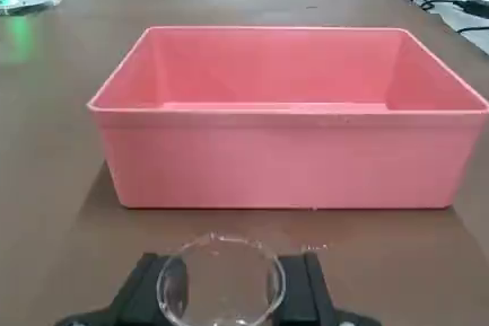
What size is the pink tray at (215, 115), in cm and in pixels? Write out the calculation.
Actual size: about 30.3 cm
Opposite edges: (94, 116), (487, 119)
Size in the image = sqrt((487 - 94)^2 + (119 - 116)^2) = 393 px
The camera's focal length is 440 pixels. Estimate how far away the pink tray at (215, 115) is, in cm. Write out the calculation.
Distance = focal length * actual size / size in the image = 440 * 30.3 / 393 = 33.9 cm
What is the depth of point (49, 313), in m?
0.29
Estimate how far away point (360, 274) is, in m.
0.33
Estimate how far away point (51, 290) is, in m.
0.31
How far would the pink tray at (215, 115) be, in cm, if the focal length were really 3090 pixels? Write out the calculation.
Distance = focal length * actual size / size in the image = 3090 * 30.3 / 393 = 238.2 cm
